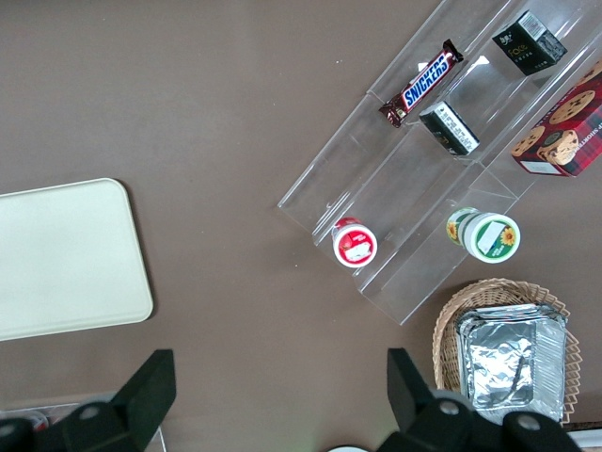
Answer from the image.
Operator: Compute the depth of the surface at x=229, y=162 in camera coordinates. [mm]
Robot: 591 mm
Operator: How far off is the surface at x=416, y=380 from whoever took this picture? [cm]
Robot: 11 cm
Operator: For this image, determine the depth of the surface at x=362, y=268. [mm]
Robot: 587 mm
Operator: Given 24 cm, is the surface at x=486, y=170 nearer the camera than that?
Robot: no
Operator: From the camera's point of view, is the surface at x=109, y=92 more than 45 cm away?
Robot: yes
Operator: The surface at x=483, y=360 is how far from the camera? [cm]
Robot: 57 cm
